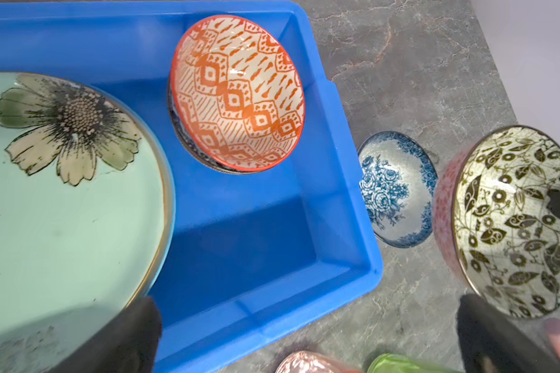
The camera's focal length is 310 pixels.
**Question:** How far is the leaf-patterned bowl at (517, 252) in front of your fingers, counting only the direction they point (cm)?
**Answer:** Looking down the gripper's axis, the fingertips are behind the leaf-patterned bowl at (517, 252) by 11.2 cm.

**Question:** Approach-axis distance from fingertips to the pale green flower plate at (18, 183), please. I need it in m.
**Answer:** Only counting the approach direction, the pale green flower plate at (18, 183) is forward of the fingertip plane by 0.127 m.

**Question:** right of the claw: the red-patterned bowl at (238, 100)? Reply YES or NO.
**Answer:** NO.

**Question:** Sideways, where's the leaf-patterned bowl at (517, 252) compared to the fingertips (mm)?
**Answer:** The left/right gap between the gripper fingers and the leaf-patterned bowl at (517, 252) measures 169 mm right.

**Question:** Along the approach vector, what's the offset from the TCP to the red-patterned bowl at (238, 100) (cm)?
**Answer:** For the fingertips to be even with the red-patterned bowl at (238, 100), the arm must advance 21.5 cm.

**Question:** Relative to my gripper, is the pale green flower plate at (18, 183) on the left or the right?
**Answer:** The pale green flower plate at (18, 183) is positioned to the gripper's left.

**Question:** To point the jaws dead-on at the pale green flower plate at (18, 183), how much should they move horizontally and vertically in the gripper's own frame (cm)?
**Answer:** The sideways and vertical offset from the gripper's axis to the pale green flower plate at (18, 183) is 20.5 cm left and 3.7 cm down.

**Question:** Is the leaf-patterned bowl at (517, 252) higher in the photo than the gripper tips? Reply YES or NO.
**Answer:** YES.

